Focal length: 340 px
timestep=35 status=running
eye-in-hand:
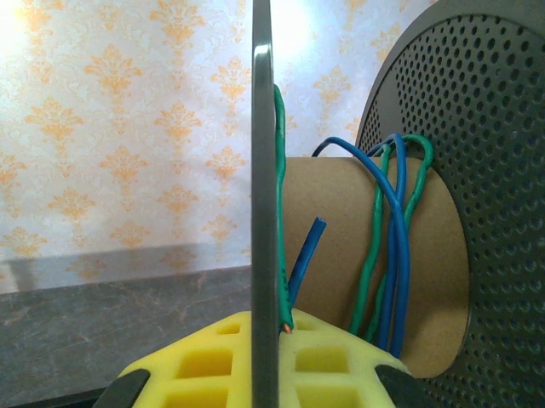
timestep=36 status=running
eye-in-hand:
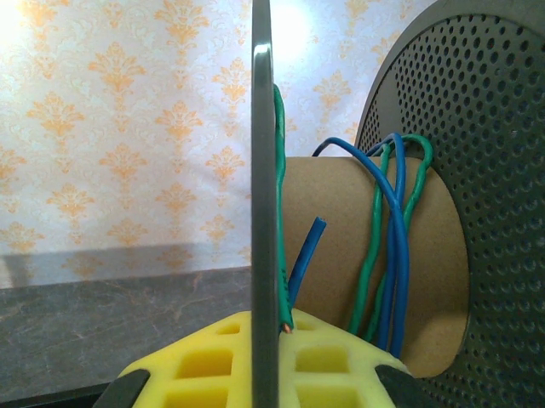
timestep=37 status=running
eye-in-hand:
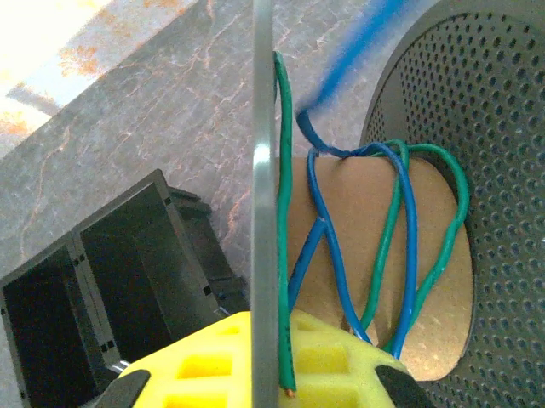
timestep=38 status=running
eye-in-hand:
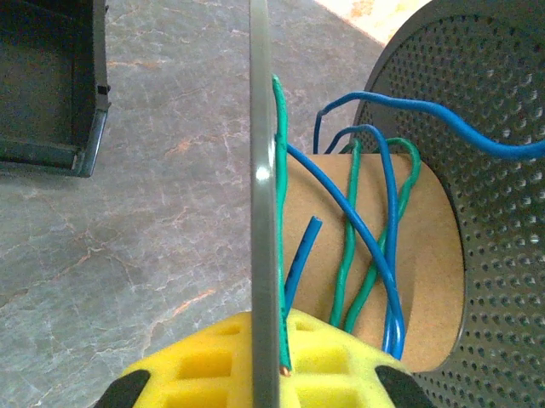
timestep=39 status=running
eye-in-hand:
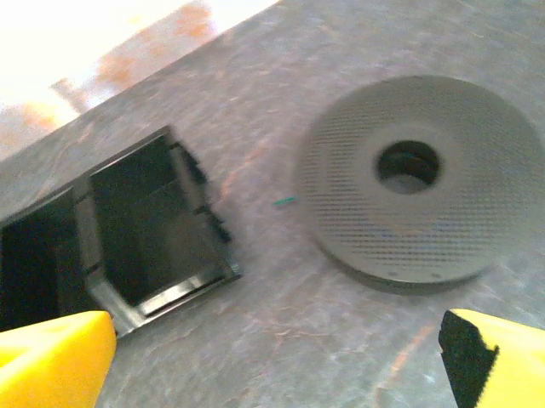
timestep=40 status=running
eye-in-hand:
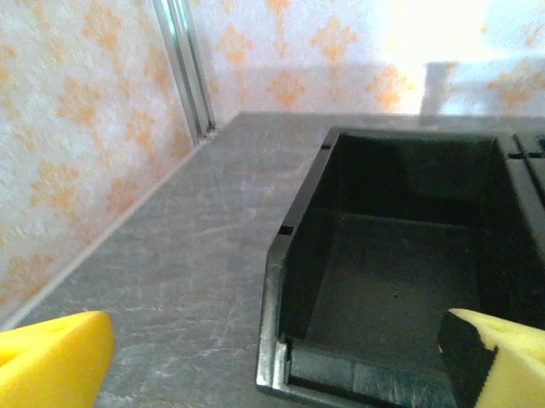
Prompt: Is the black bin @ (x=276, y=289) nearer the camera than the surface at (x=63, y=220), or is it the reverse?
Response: The black bin @ (x=276, y=289)

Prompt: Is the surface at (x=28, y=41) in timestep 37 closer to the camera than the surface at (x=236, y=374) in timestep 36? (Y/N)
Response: N

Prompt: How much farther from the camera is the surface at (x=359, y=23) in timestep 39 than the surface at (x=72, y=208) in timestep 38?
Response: 16.4 cm

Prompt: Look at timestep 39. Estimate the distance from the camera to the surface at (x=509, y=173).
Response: 25.7 cm

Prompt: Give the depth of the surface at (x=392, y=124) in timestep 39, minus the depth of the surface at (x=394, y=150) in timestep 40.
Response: 6.5 cm

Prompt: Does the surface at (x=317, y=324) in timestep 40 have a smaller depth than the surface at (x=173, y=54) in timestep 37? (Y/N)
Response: Y

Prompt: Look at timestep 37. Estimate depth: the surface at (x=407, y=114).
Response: 14.0 cm

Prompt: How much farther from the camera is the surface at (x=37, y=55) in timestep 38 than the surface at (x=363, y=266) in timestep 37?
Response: 20.6 cm

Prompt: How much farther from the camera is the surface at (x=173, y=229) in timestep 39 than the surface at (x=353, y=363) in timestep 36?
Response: 33.9 cm

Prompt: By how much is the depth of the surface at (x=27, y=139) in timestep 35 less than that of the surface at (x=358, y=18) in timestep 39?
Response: 7.0 cm

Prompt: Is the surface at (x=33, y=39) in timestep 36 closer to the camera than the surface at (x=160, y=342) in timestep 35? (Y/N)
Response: Y

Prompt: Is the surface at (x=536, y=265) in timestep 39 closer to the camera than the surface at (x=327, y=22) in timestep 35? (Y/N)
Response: Y

